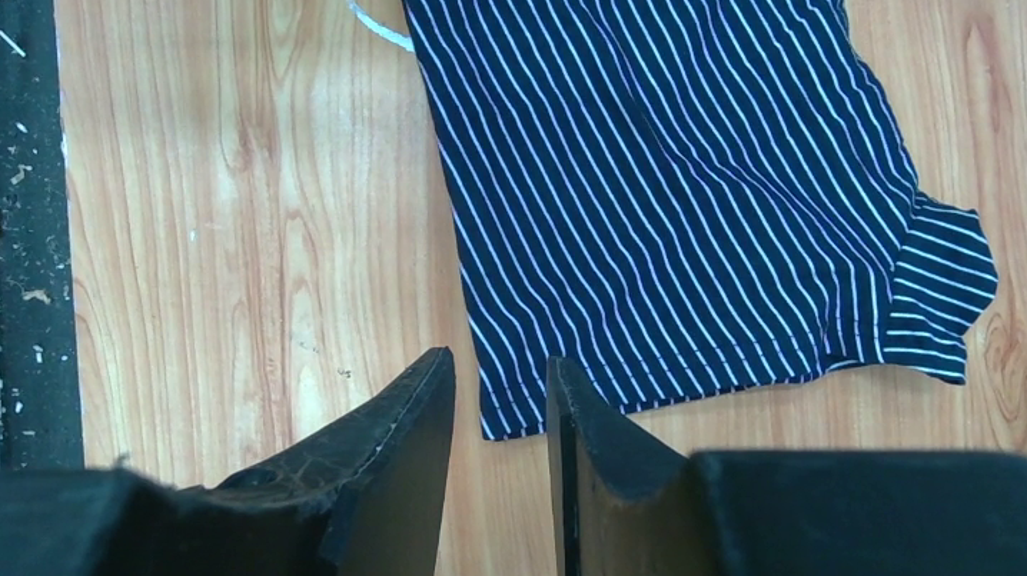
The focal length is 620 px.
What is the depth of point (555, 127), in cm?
22.9
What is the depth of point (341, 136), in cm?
22.0
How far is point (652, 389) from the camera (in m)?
0.23
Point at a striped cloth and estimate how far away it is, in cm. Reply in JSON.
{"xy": [708, 246], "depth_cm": 23.1}
